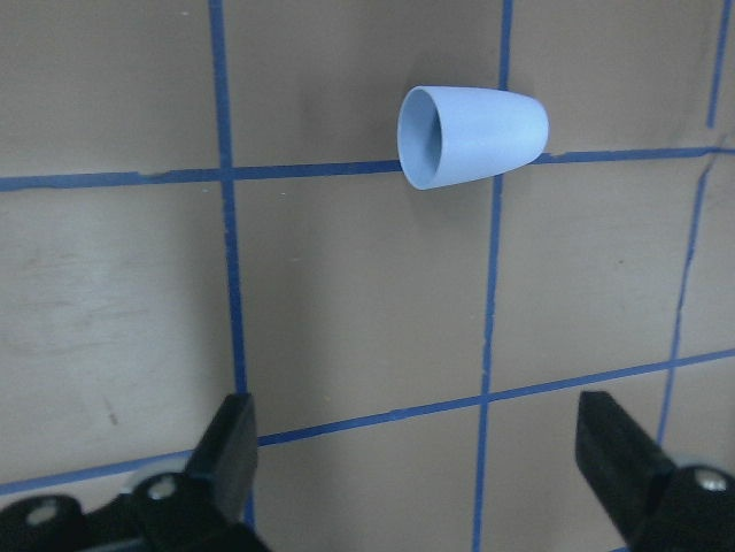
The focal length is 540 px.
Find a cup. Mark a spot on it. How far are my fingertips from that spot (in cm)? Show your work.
Where the fingertips would meet: at (415, 404), depth ≈ 15.9 cm
Cup: at (461, 135), depth ≈ 38.9 cm
Forward = object depth − fingertip depth = 38.9 − 15.9 = 23.0 cm
Right of the fingertips ≈ 5.0 cm
Down from the fingertips ≈ -13.9 cm
Total distance = √(forward² + right² + down²) = √(23.0² + 5.0² + (-13.9)²) = 27.3 cm
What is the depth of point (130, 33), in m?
0.38
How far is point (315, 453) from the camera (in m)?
0.50
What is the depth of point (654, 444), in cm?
11.5
